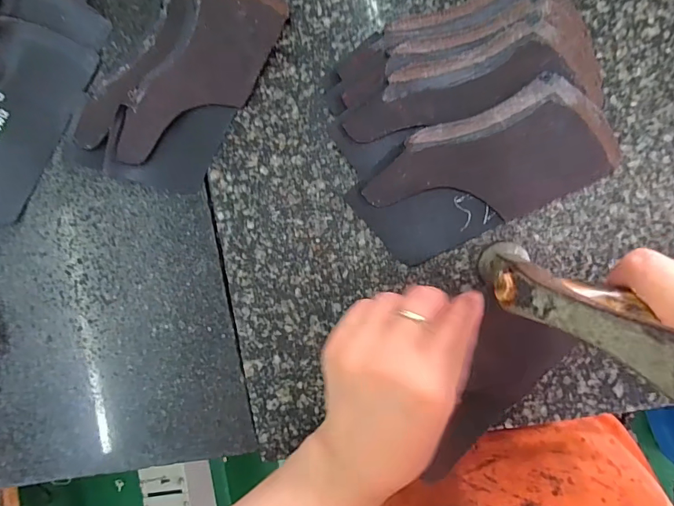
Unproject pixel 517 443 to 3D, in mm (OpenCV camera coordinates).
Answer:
(156, 165, 359)

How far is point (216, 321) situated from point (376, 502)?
0.517 ft

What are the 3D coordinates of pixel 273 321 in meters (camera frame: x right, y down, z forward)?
(-0.046, 0.049, 0.292)

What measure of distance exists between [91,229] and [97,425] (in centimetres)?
15.2

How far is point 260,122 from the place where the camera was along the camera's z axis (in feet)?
0.97

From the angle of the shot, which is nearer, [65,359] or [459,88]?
[459,88]

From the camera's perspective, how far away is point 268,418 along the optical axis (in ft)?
0.96

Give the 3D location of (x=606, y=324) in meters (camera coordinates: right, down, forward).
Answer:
(0.100, 0.027, 0.155)

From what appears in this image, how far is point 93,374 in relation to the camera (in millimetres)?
316

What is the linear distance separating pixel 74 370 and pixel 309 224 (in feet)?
0.71

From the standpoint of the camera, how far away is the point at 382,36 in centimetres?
27.3

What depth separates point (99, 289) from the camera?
31.6 centimetres

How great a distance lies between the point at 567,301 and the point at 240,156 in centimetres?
22.7

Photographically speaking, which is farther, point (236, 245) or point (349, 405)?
point (236, 245)

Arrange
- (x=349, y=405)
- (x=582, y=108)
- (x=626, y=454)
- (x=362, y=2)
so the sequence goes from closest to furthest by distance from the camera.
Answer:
(x=349, y=405) → (x=582, y=108) → (x=362, y=2) → (x=626, y=454)

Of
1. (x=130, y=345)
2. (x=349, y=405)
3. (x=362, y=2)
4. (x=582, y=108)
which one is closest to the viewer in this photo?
(x=349, y=405)

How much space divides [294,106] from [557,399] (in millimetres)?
261

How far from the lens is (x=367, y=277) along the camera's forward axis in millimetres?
282

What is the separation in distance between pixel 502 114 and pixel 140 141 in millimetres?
247

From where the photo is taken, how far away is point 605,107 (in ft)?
0.85

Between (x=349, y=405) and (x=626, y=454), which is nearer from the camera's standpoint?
(x=349, y=405)

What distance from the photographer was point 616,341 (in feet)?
0.49

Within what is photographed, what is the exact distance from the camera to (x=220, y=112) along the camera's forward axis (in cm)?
29.7
